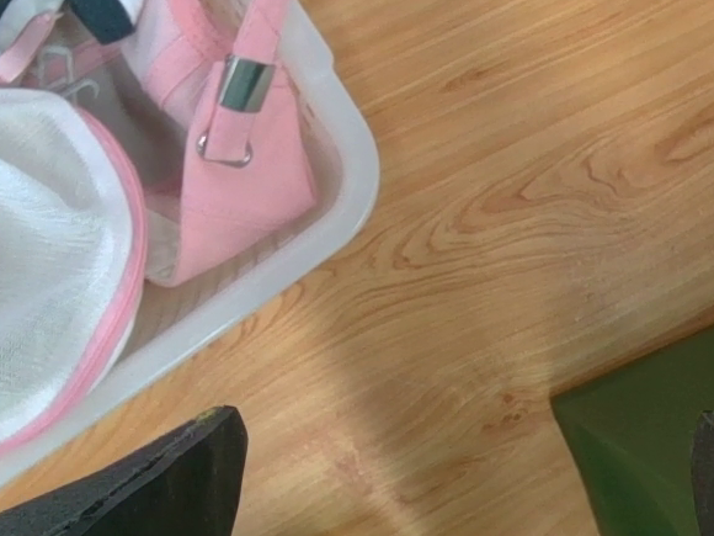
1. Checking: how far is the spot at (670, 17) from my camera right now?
About 0.430 metres.
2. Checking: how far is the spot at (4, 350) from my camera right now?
About 0.304 metres.
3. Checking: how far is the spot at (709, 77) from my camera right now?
About 0.428 metres.
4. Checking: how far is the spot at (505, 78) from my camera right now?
About 0.431 metres.
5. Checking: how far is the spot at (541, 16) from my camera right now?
About 0.431 metres.
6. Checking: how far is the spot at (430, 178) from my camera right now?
About 0.429 metres.
